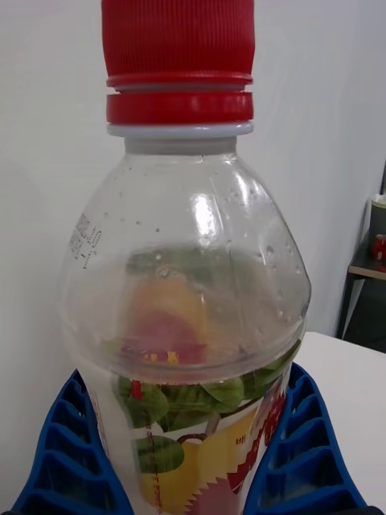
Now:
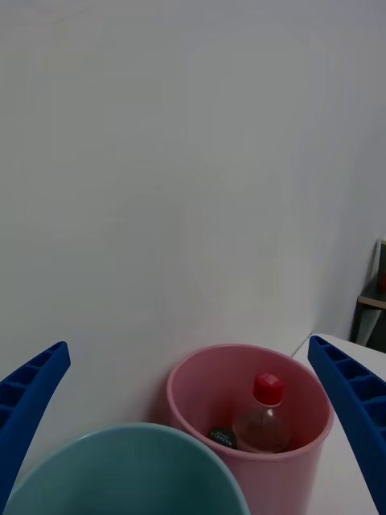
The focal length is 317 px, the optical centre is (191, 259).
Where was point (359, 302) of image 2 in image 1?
[349, 272]
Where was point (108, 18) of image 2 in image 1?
out of view
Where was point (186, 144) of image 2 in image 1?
out of view
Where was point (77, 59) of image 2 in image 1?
out of view
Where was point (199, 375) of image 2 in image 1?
out of view
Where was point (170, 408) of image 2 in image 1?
out of view
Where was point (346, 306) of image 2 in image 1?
[335, 286]
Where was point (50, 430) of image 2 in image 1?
out of view
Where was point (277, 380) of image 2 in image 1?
out of view
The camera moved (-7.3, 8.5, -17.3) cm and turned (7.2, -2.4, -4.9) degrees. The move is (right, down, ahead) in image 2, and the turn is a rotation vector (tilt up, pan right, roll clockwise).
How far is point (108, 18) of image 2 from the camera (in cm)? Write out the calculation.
In image 1: out of view, so can't triangulate
Depth by eye: about 21.8 cm
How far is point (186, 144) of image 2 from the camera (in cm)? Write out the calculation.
In image 1: out of view, so can't triangulate
Depth by eye: about 30.6 cm
